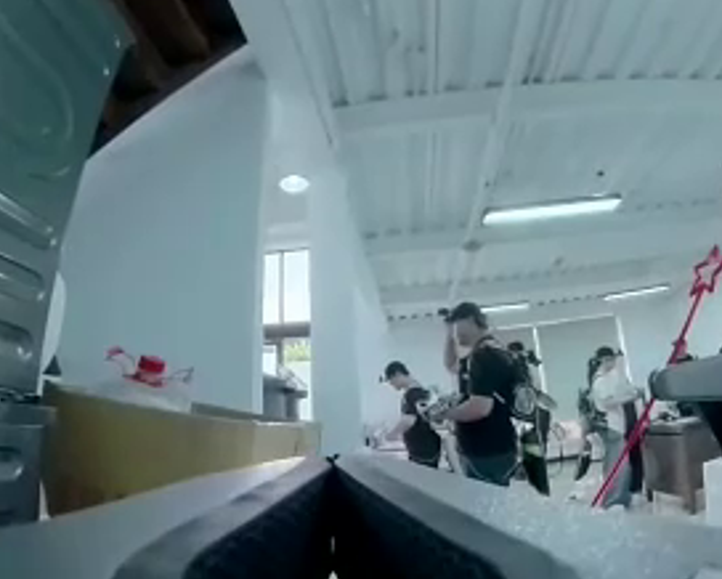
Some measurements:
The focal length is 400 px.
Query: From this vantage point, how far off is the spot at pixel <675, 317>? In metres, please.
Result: 4.43
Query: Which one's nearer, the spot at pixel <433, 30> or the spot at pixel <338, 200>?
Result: spot at pixel <433, 30>
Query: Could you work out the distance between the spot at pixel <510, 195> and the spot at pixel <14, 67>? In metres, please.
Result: 3.61
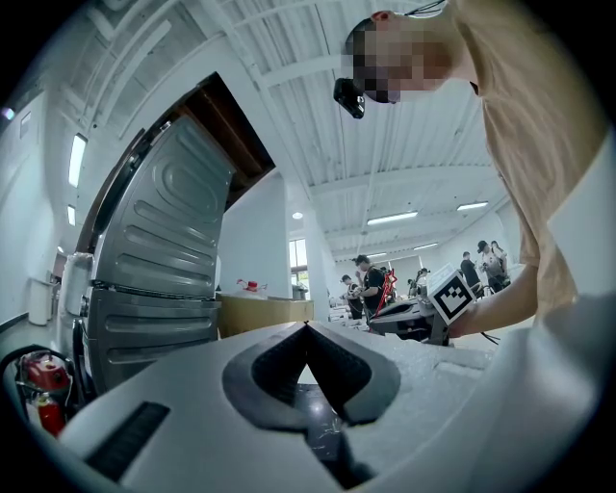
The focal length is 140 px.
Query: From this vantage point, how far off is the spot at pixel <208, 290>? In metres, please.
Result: 0.57
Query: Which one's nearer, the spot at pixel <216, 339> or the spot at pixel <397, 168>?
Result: spot at pixel <216, 339>
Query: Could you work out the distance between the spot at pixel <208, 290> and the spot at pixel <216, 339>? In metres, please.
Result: 0.23
